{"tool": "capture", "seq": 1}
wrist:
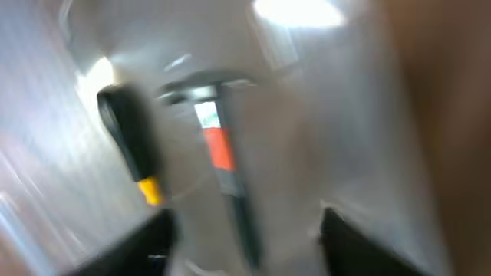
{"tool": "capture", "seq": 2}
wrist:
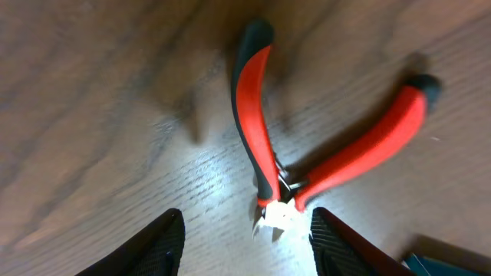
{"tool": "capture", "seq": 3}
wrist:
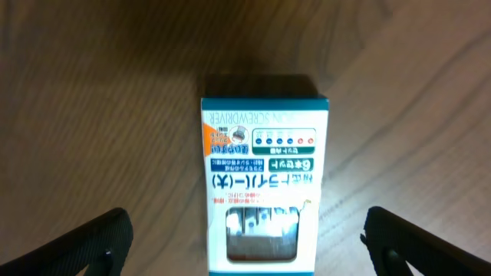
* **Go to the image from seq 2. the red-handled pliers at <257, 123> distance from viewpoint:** 99mm
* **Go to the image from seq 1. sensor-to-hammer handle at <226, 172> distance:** 220mm
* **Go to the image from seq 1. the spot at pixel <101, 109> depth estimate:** 200mm
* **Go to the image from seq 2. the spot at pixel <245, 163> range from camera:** 121mm
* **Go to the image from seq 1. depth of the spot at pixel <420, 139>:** 220mm
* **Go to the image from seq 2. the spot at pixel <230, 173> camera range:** 123mm
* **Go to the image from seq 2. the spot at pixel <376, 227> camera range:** 140mm
